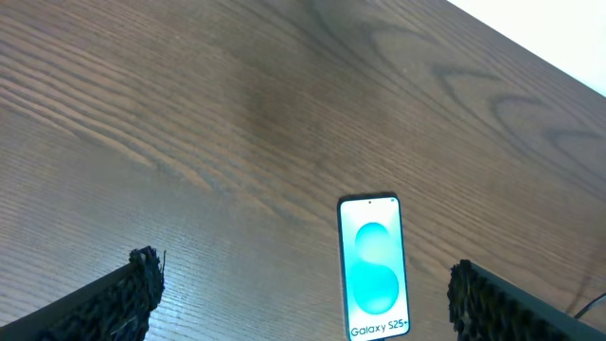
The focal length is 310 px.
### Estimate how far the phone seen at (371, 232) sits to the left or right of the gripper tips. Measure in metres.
0.076 m right to line up with the phone seen at (371, 232).

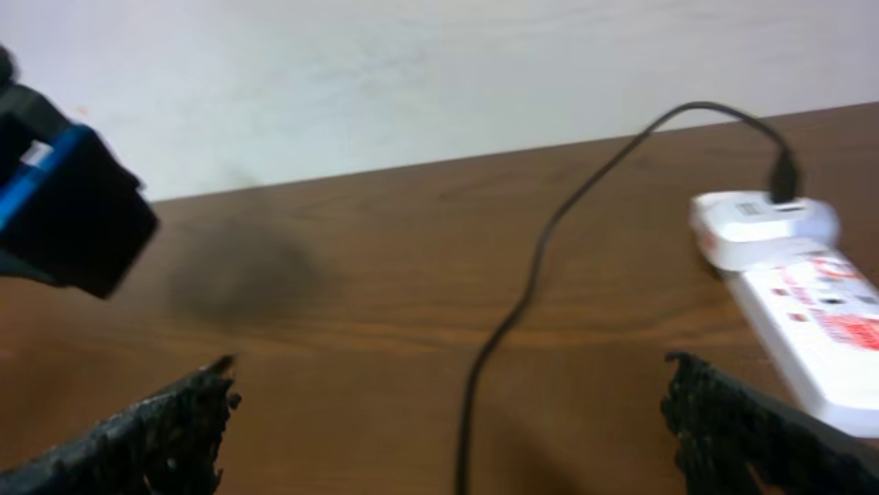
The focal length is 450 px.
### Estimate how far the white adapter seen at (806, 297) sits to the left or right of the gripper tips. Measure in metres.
0.222 m right to line up with the white adapter seen at (806, 297).

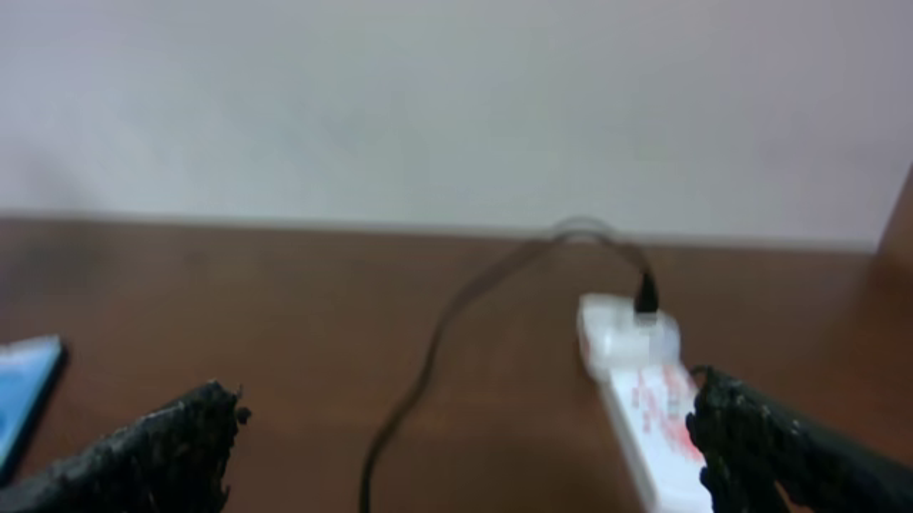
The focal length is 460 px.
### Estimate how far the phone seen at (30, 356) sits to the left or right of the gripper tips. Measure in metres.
0.343 m left to line up with the phone seen at (30, 356).

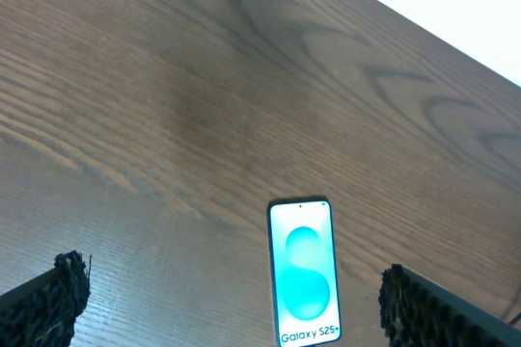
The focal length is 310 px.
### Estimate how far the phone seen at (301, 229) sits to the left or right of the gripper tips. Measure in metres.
0.076 m right to line up with the phone seen at (301, 229).

